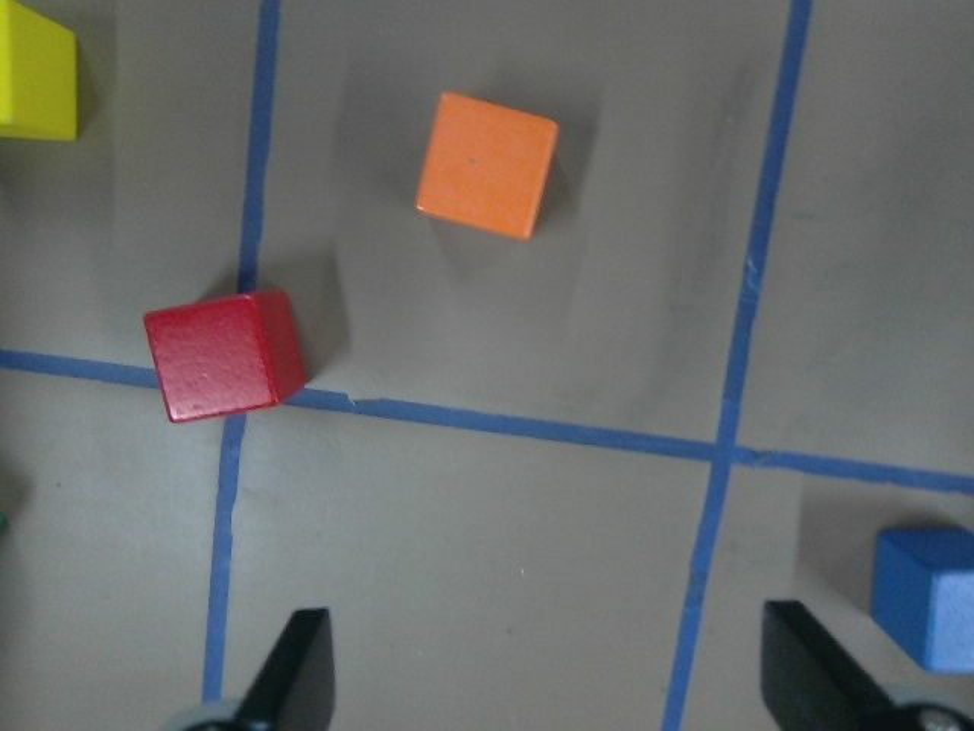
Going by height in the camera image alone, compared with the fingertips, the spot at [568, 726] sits lower.
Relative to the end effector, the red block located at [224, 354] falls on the left.
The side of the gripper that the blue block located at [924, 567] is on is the right.
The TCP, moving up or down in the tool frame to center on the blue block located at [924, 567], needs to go 1.9 inches down.
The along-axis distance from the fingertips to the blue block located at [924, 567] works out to 6.2 inches.
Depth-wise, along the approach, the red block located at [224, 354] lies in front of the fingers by 5.7 inches.
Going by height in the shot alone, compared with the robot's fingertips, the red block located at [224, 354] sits higher.
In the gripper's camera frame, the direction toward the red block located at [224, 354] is up.
